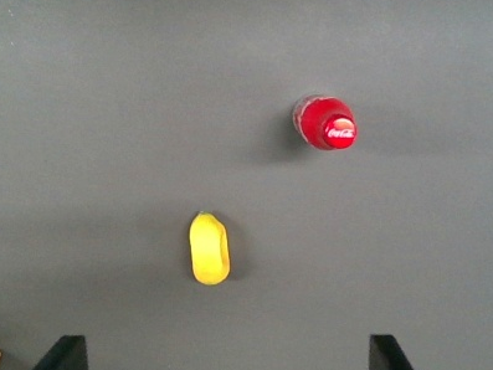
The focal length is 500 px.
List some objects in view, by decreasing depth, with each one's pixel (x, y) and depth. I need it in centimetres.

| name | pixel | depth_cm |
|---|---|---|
| yellow toy | [210, 255] | 55.5 |
| red coca-cola bottle | [327, 123] | 45.5 |

